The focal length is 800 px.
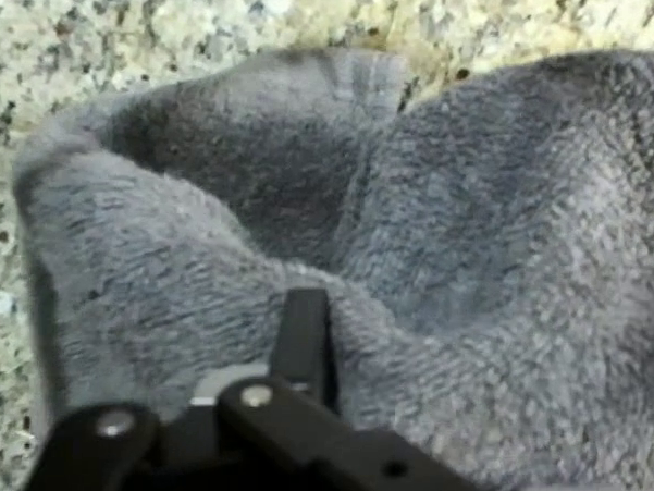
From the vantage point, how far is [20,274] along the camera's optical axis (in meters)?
0.31

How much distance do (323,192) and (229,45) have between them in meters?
0.07

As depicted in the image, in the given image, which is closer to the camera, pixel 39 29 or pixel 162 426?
pixel 162 426

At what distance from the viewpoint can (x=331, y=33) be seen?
0.28 m

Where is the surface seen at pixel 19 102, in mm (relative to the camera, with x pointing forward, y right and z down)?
(297, -109, -51)

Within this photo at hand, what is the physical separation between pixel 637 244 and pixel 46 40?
21.8cm

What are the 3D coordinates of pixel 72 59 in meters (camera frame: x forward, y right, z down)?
(0.291, -0.089, -0.066)

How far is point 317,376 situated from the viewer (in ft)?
0.42

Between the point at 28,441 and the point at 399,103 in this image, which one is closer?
the point at 399,103

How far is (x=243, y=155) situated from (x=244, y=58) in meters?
0.05

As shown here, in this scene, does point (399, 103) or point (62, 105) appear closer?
point (399, 103)

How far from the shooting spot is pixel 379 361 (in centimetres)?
15.5

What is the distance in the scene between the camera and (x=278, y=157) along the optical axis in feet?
0.83

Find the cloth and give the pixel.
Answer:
[526,207]

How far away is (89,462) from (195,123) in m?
0.16

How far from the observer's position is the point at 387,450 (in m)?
0.10

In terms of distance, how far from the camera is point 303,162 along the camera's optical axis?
254mm

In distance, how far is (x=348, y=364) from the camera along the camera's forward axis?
0.15 m
